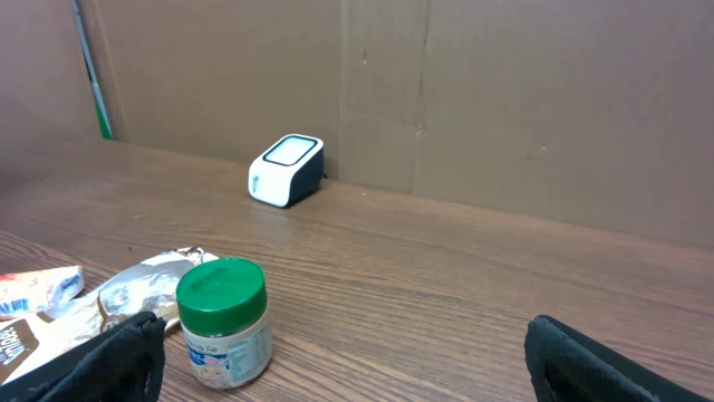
**To push the green-lidded jar toward the gripper, which side of it should your hand go on, right or left, as seen from the camera?**
left

**If the wrist camera were remounted upside down, on which side of the gripper would the green-lidded jar show up in its photos, right or left?**
right

